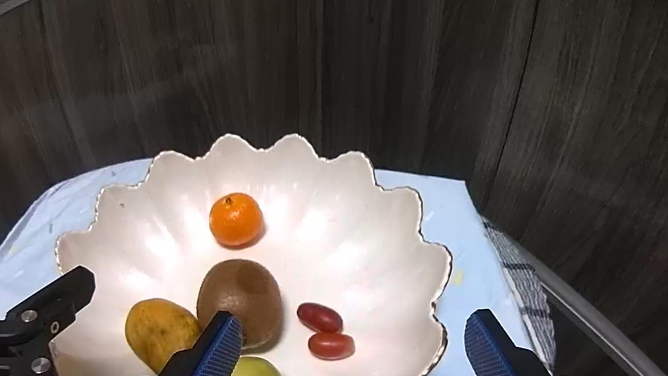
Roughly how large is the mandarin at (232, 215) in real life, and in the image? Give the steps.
Actual span ≈ 4.6 cm
Endpoints: (223, 196), (248, 246)
Apparent span = √((248 − 223)² + (246 − 196)²) = 56 px
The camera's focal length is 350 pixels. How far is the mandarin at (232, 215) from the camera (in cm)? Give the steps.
Distance from the camera = focal length × actual span ÷ apparent span = 350 × 4.6 ÷ 56 = 28.7 cm
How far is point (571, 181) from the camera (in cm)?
28.8
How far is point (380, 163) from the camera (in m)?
0.55
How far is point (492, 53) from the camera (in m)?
0.31
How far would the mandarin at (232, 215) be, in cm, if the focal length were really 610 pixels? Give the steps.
Distance from the camera = focal length × actual span ÷ apparent span = 610 × 4.6 ÷ 56 = 50.1 cm
